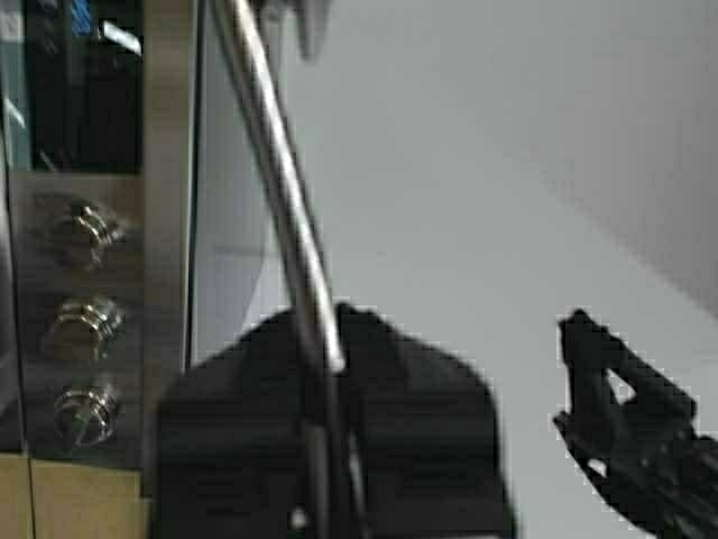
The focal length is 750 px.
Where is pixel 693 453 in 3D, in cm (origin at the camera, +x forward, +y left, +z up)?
(37.2, -16.8, -8.3)

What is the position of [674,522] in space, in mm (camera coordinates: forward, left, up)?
(373, -159, -118)

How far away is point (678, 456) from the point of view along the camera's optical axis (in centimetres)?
37.3

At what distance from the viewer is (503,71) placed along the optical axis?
37.56 inches

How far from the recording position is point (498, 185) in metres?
1.037

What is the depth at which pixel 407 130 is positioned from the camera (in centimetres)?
101.0

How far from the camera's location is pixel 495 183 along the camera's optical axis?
1036 mm

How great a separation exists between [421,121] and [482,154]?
96 mm

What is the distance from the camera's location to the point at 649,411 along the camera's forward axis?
0.377 m

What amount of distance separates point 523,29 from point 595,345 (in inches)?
26.01

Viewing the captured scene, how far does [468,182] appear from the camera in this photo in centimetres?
103.9

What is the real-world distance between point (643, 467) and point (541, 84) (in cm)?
69.3

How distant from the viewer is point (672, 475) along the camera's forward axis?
0.372m

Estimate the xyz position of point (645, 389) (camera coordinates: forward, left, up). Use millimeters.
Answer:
(375, -145, -51)

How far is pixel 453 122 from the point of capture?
99.7 cm
